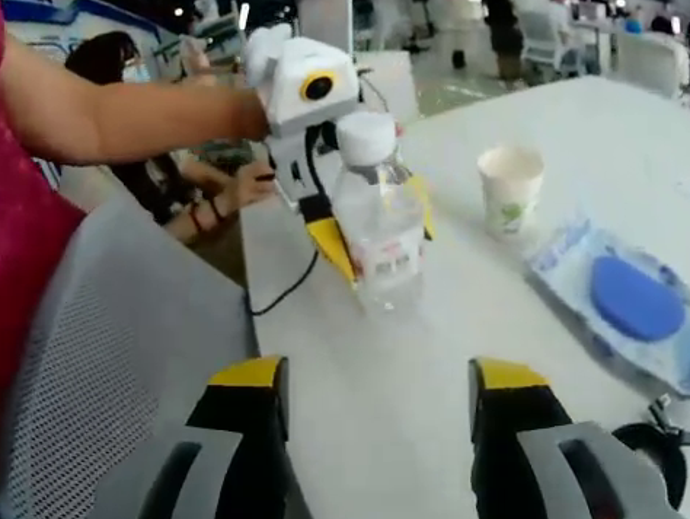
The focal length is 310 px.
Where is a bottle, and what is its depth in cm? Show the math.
Position in the image: (376, 209)
Opposite edges: (340, 223), (421, 200)
Size in pixels = sqrt((421 - 340)^2 + (223 - 200)^2) = 84 px
Real size ≈ 5.3 cm
Distance from the camera = focal length * real size / size in pixels = 310 * 5.3 / 84 = 19.6 cm
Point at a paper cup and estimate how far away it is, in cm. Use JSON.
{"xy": [511, 169], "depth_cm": 29.9}
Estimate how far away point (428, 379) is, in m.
0.213
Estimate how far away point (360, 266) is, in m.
0.207
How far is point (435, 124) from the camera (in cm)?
62.3
